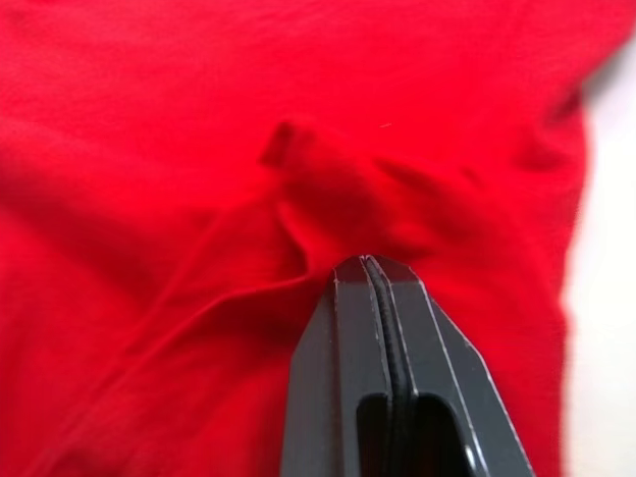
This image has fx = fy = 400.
Operator: distance camera the spot at <274, 49>
I need it in inches. Round it. Reply in plain English.
Robot: Seen from the camera, the spot at <274, 49> lies at a depth of 6 inches.
Operator: how far away is the spot at <104, 263> from the camera in this shot
I need it in inches. Round it. Reply in plain English.
Robot: The estimated depth of the spot at <104, 263> from the camera is 4 inches.
Operator: Depth of the spot at <329, 95> from the viewer in inches? Round it. Reply in plain English.
Robot: From the lens, the spot at <329, 95> is about 5 inches away.
Operator: Between the spot at <577, 114> and the spot at <519, 362>, which is further from where the shot was taken? Reply in plain English.
Robot: Of the spot at <519, 362> and the spot at <577, 114>, the one with the larger depth is the spot at <577, 114>.
Operator: Which is further off, the spot at <348, 267> or the spot at <539, 169>? Reply in plain English.
Robot: Between the spot at <348, 267> and the spot at <539, 169>, the greater distance from the camera belongs to the spot at <539, 169>.
Operator: In three-dimensional space, how far apart are the spot at <104, 263> and the spot at <519, 362> in inches? Round it. Reply in plain English.
Robot: The distance from the spot at <104, 263> to the spot at <519, 362> is 4 inches.
